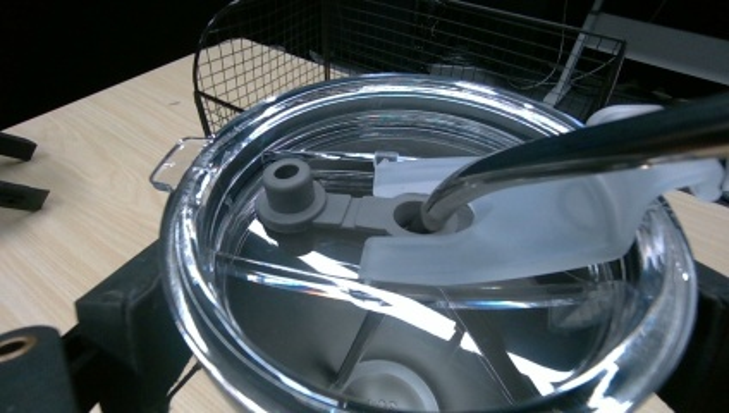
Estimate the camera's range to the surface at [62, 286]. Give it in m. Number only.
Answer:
0.312
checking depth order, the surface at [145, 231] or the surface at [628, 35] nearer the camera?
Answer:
surface at [145, 231]
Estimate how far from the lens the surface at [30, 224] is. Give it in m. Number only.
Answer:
0.357
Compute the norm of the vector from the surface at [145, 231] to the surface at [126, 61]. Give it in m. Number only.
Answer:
1.084
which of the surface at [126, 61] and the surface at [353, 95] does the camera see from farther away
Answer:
surface at [126, 61]
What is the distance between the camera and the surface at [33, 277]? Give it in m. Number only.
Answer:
0.316
